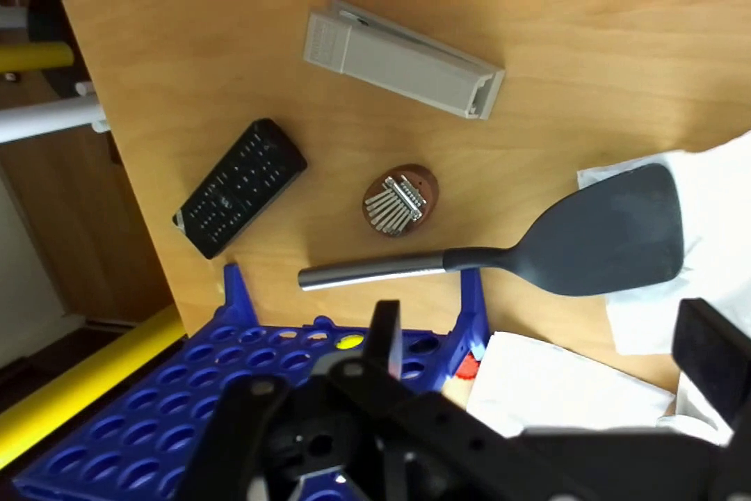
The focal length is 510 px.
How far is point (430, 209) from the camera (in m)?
0.424
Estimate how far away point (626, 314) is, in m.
0.416
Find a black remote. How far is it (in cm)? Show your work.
Pixel: (263, 164)
Edges: (216, 166), (261, 211)
Size in the image = sqrt((261 - 216)^2 + (211 - 166)^2) = 64 px
True size: about 5.6 cm
Depth = focal length * true size / size in the image = 510 * 5.6 / 64 = 44.6 cm
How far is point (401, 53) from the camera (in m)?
0.339
